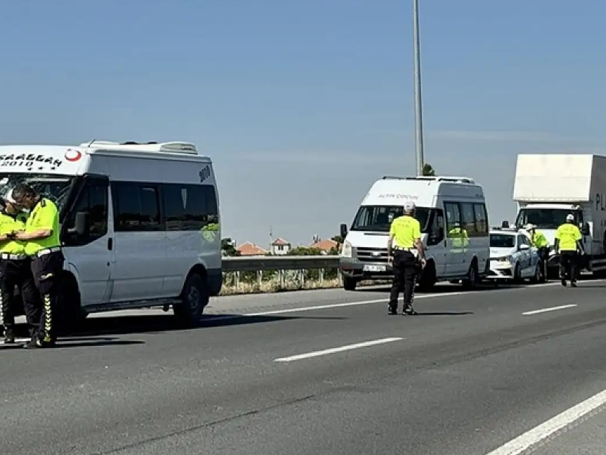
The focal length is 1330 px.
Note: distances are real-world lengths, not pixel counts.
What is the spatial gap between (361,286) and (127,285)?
58.8ft

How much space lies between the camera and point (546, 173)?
43249 millimetres

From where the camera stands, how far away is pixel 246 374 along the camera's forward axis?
12.6 meters

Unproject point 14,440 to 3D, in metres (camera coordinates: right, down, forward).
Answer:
(-1.86, 1.38, 8.59)

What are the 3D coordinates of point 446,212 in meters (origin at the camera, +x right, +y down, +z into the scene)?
(3.51, -0.36, 32.67)

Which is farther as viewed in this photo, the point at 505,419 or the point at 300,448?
the point at 505,419

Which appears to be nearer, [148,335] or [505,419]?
[505,419]

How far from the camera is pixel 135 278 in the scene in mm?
17746

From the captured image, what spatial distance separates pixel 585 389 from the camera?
12082mm

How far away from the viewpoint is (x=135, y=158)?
18091mm

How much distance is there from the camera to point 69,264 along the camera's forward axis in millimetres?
16434

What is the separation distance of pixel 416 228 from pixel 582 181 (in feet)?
74.8

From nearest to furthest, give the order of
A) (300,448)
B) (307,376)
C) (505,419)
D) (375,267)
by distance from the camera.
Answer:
1. (300,448)
2. (505,419)
3. (307,376)
4. (375,267)

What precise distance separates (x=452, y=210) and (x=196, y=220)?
14748 millimetres

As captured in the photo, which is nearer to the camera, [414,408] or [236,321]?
[414,408]

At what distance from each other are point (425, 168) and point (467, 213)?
6958 mm

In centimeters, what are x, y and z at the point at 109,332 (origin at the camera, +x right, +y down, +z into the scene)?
(-255, 138, 1756)

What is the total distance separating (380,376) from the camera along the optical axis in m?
12.7

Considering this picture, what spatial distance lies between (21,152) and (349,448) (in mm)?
9630

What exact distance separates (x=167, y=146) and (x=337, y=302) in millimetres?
7781

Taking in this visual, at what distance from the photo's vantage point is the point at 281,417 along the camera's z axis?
32.5 feet

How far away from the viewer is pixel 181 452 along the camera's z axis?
8.33 m

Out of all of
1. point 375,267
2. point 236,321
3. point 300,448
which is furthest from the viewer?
point 375,267
